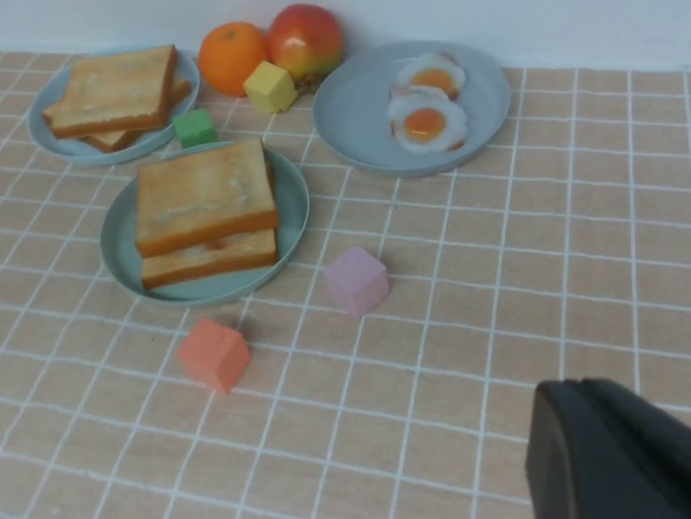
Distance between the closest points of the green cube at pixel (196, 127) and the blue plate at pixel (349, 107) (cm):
10 cm
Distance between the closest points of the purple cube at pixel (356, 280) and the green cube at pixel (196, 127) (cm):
21 cm
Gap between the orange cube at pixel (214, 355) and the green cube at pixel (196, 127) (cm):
22 cm
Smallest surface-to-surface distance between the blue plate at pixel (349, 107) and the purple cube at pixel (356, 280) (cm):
10 cm
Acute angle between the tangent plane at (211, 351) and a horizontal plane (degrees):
4°
